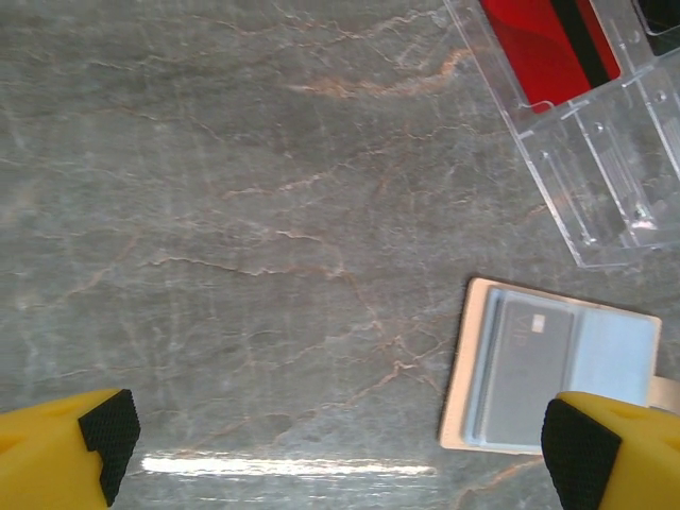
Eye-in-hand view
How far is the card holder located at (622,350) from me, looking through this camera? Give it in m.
roughly 0.281 m
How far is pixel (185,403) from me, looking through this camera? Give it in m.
roughly 0.212 m
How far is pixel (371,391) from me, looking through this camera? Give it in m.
roughly 0.240 m
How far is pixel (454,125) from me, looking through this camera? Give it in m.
roughly 0.252 m
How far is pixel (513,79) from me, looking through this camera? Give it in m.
roughly 0.262 m
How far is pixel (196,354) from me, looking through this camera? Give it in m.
roughly 0.214 m
